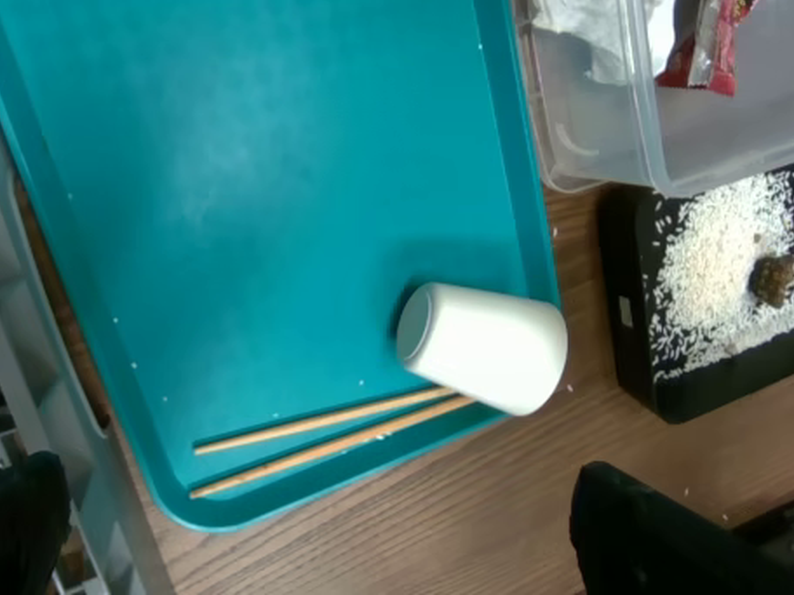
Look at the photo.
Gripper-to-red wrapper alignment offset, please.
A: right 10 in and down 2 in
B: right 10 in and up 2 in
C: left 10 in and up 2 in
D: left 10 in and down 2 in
B
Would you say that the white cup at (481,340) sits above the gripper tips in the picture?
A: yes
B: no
A
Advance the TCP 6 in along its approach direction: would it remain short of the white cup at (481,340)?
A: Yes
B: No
A
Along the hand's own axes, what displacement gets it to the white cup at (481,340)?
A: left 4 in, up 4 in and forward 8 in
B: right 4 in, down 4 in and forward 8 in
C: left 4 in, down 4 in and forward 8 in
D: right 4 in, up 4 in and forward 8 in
B
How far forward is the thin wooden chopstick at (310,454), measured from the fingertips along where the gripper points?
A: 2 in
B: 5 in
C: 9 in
C
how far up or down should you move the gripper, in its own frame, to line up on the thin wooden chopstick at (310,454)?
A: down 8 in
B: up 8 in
A
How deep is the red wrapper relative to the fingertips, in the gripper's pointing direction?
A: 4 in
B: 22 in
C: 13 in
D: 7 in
C
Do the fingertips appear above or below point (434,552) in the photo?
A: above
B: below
A
